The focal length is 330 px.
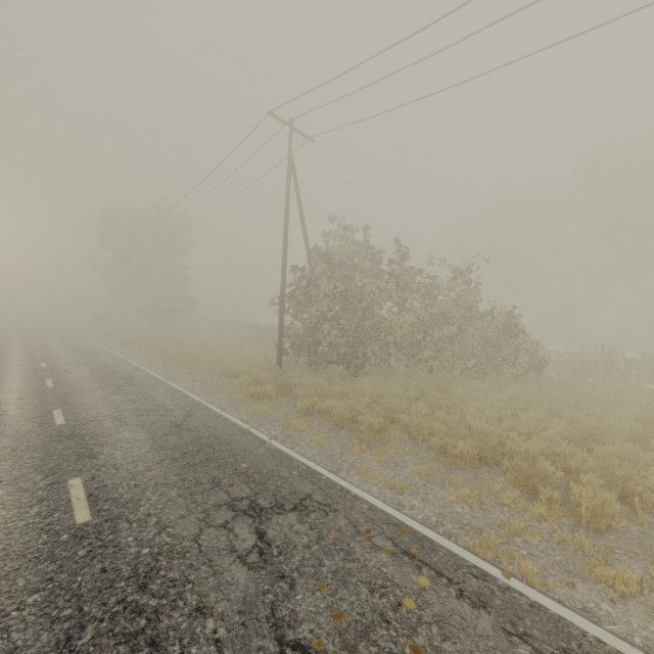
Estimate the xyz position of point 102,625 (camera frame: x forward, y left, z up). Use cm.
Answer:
(311, 213, -284)

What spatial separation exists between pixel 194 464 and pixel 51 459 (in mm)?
2841

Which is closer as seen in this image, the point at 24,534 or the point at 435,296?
the point at 24,534

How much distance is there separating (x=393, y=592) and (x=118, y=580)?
3046 mm

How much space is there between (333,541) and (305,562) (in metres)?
0.53

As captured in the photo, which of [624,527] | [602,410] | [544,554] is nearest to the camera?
[544,554]

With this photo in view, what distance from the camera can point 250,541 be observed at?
14.0 feet

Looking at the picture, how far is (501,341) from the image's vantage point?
48.9ft

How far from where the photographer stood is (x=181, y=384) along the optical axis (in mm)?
13453

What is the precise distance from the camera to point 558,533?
4812mm

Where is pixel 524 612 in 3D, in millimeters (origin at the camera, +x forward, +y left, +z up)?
(3408, -2061, -2977)

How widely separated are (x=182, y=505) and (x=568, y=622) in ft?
16.3

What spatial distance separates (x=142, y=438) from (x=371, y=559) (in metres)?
5.87

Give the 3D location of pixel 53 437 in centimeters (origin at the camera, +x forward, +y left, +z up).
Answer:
(743, 621, -252)

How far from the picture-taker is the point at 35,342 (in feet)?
81.8

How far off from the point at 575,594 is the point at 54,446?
9.32 meters

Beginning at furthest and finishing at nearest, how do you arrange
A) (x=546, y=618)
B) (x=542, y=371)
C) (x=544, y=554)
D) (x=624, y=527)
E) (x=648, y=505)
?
1. (x=542, y=371)
2. (x=648, y=505)
3. (x=624, y=527)
4. (x=544, y=554)
5. (x=546, y=618)

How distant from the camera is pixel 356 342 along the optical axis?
49.4 feet

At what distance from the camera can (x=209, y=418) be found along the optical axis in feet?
29.8

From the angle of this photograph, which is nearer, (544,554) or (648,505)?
(544,554)

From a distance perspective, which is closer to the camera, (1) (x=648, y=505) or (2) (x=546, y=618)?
(2) (x=546, y=618)

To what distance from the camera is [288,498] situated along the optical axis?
5312 millimetres
